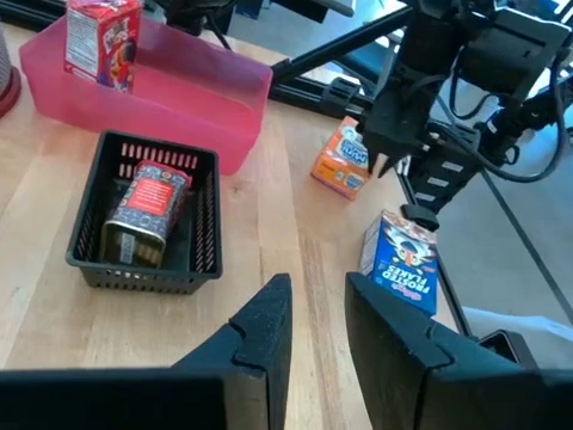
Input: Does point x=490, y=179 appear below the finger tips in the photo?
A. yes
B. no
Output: B. no
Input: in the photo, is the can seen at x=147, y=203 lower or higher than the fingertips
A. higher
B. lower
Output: A. higher
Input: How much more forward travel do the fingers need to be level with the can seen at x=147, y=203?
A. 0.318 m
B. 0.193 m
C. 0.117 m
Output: B. 0.193 m
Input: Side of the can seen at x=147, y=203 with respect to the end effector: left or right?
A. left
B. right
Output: A. left
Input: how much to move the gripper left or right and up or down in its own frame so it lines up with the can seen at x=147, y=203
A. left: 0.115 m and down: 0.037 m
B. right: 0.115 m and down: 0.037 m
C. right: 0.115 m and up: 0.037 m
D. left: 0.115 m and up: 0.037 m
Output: A. left: 0.115 m and down: 0.037 m
